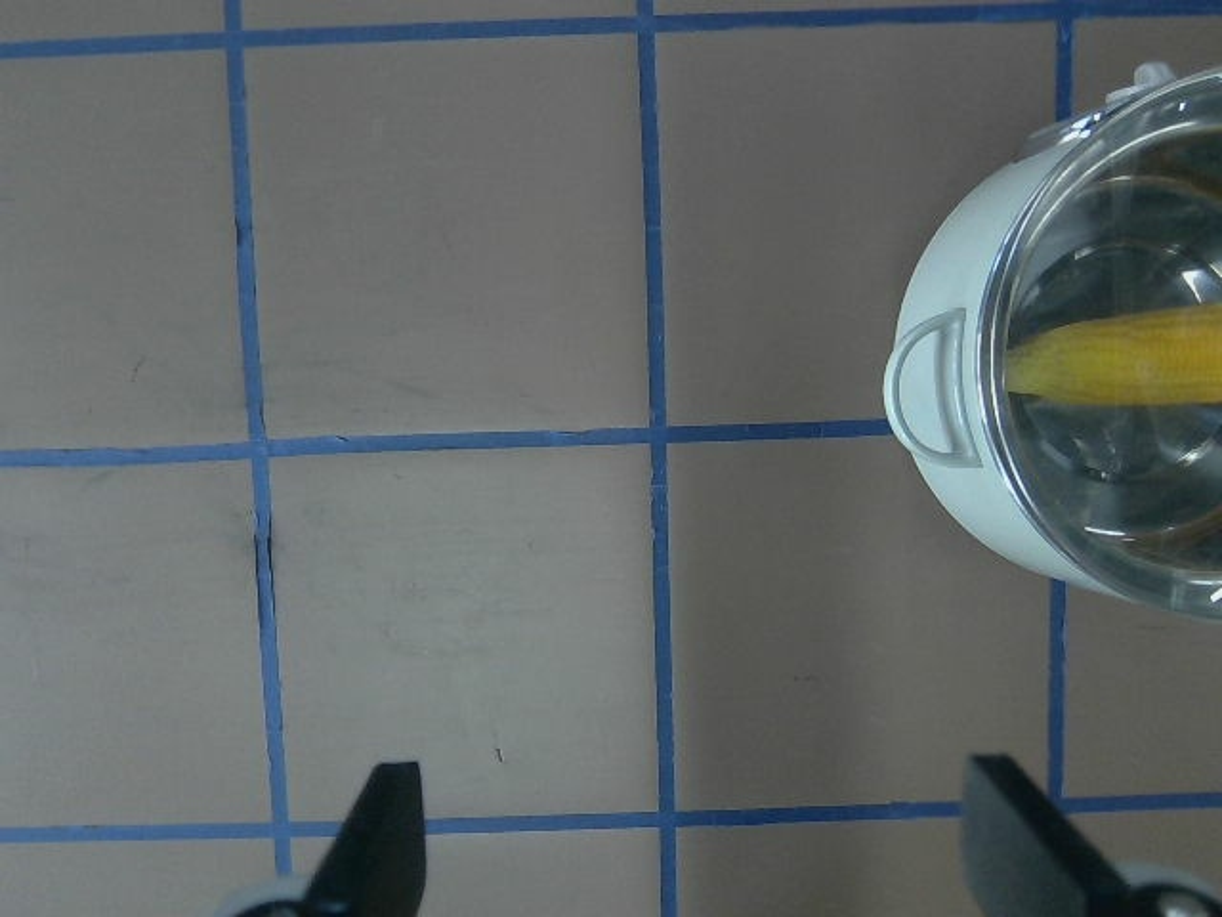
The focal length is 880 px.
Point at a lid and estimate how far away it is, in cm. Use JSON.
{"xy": [1100, 323], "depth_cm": 44.5}
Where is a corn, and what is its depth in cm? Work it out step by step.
Location: (1152, 358)
Opposite edges: (1111, 317), (1116, 405)
Size in the image = √((1116 − 1111)² + (405 − 317)²) = 88 px
Real size ≈ 4.4 cm
Distance from the camera = focal length × real size ÷ size in the image = 880 × 4.4 ÷ 88 = 44.0 cm
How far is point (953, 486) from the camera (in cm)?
46.0
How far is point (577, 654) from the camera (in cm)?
53.9
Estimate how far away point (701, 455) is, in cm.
53.0
